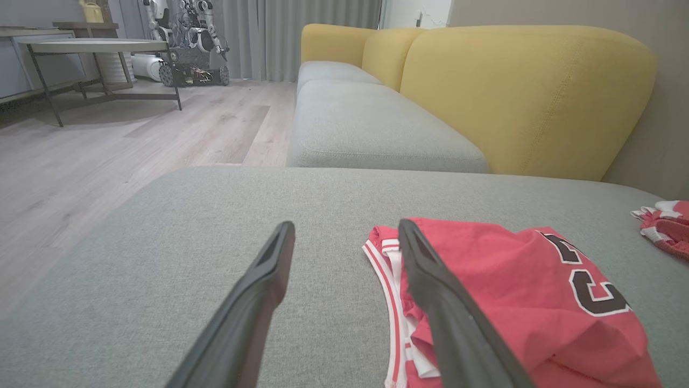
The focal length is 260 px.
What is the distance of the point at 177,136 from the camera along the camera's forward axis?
153.8cm

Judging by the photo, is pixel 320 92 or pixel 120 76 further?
pixel 120 76

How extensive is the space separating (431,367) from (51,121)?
2.46 m

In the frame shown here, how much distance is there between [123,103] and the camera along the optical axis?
203.1cm

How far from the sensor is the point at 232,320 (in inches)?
2.53

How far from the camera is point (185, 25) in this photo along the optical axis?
8.942 feet

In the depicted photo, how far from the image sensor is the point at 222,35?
310.1cm

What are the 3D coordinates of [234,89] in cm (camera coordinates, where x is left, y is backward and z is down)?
(117.5, -280.1, -124.4)

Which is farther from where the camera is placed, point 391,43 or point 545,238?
point 391,43

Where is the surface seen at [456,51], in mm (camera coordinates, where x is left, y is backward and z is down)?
(-433, -995, -592)

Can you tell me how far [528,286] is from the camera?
22.1cm

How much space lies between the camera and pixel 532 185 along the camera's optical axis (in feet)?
1.62

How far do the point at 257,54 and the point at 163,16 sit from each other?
3.374 feet

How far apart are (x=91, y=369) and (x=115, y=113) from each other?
2.28 metres

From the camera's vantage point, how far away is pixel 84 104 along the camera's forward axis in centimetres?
188.3

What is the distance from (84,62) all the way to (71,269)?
2720 millimetres

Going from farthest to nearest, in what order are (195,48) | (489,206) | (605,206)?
(195,48)
(605,206)
(489,206)

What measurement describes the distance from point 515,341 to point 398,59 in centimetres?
177.3

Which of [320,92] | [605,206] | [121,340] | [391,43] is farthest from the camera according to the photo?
[391,43]

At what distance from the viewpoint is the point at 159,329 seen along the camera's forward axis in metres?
0.21

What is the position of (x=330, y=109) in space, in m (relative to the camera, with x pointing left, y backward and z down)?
(0.047, -0.907, -0.333)

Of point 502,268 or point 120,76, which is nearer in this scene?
point 502,268

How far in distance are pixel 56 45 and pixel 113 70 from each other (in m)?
1.27
